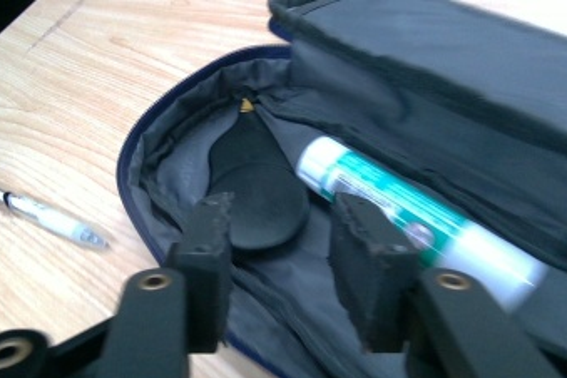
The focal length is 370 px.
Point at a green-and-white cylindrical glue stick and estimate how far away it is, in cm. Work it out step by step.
Location: (460, 246)
Endpoints: (301, 155), (531, 291)
Size in pixels = sqrt((531 - 301)^2 + (291 - 155)^2) = 267 px
Physical size ≈ 9.8 cm
Depth = focal length * physical size / size in pixels = 370 * 9.8 / 267 = 13.6 cm
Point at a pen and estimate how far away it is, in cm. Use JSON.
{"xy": [54, 221], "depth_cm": 22.0}
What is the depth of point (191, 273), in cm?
7.4
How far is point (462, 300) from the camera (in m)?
0.064
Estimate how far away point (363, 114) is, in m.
0.180
